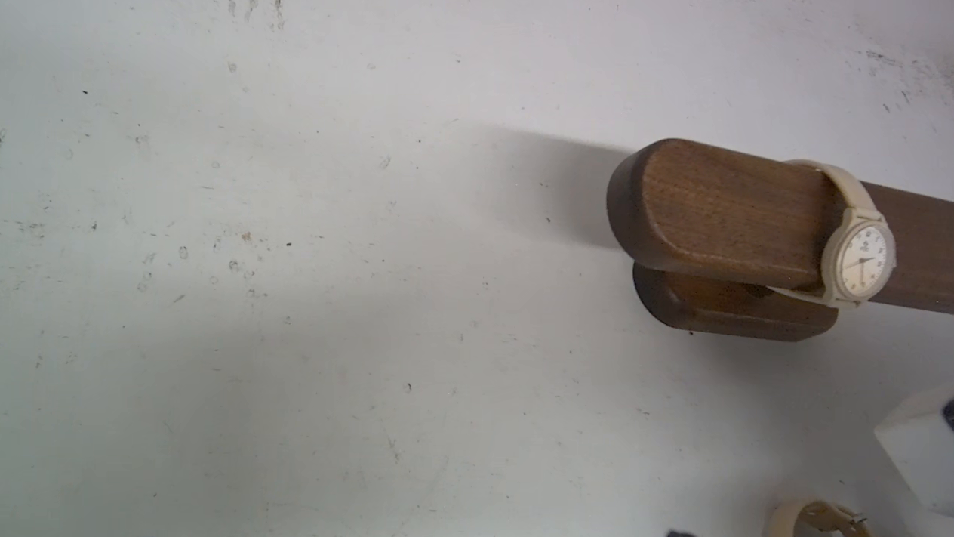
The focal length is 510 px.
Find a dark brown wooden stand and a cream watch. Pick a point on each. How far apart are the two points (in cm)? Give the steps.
Dark brown wooden stand: pixel (726, 220), depth: about 20.2 cm
Cream watch: pixel (857, 261), depth: about 20.8 cm
Gap in the image plane: about 6.0 cm
Depth gap = 20.8 - 20.2 = 0.6 cm
Total distance = sqrt(gap in the image plane^2 + depth gap^2) = sqrt(6.0^2 + 0.6^2) = 6.0 cm
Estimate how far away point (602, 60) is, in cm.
35.2
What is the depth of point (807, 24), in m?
0.455
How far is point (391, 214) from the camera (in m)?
0.257
